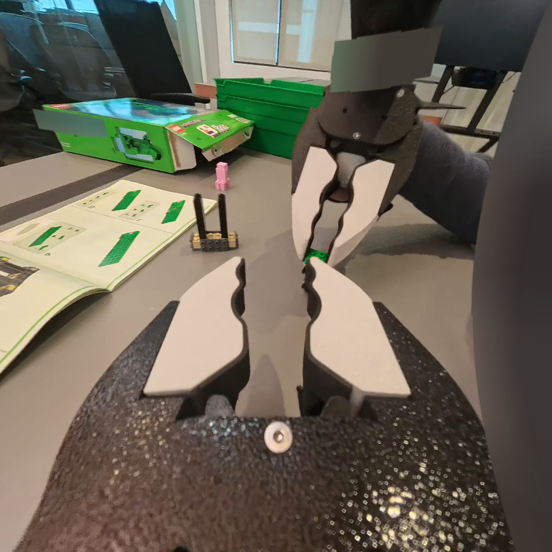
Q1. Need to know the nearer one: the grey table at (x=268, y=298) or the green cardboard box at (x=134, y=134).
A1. The grey table, it seems.

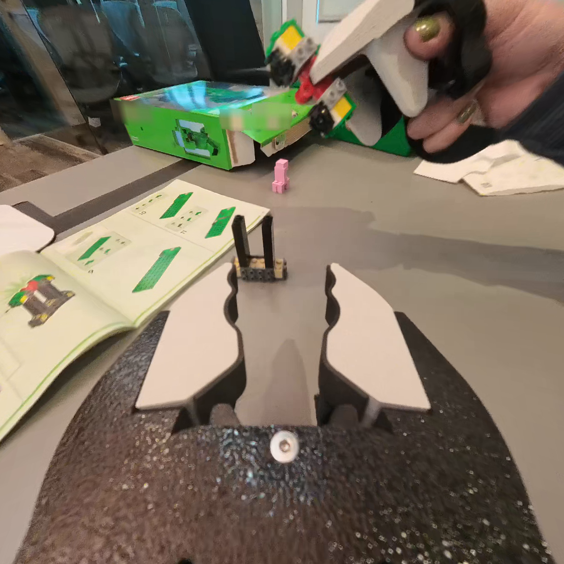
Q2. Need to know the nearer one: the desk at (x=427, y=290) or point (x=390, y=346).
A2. Point (x=390, y=346), it seems.

